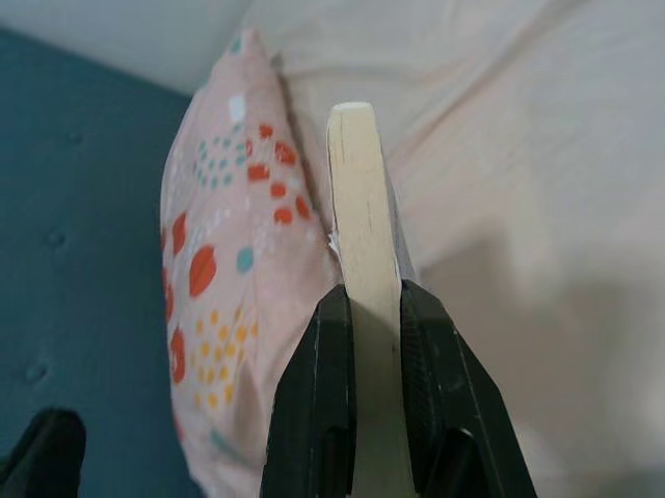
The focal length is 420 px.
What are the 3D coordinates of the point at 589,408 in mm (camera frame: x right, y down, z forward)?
(177, 112, 292)

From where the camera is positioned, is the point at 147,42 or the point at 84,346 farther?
the point at 147,42

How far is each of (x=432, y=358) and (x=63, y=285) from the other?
2.389 feet

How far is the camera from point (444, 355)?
0.249ft

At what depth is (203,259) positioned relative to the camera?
0.487m

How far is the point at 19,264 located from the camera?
2.086 ft

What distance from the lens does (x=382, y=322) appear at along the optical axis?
0.093 metres

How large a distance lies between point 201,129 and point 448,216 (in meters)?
0.367

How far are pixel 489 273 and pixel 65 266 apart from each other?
0.637 metres

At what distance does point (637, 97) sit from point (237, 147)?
405 millimetres

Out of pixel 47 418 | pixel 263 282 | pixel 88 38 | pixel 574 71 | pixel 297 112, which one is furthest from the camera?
pixel 88 38

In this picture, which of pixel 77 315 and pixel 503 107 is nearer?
pixel 503 107

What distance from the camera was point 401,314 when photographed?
0.308ft

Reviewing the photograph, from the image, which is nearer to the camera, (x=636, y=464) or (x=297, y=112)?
(x=636, y=464)

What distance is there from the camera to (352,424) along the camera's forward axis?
0.069 m

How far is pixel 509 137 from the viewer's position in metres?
0.361

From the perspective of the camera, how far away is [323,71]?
1.914 feet

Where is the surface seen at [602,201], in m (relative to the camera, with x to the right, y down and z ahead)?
(0.191, -0.031, 0.300)

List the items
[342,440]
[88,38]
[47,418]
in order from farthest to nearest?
[88,38]
[47,418]
[342,440]

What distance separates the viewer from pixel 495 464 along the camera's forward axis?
0.200 feet

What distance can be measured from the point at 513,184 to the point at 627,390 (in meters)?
0.170

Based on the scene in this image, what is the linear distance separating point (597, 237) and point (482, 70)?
18.6 centimetres

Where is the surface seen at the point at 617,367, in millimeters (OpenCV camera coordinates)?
(189, 81, 281)
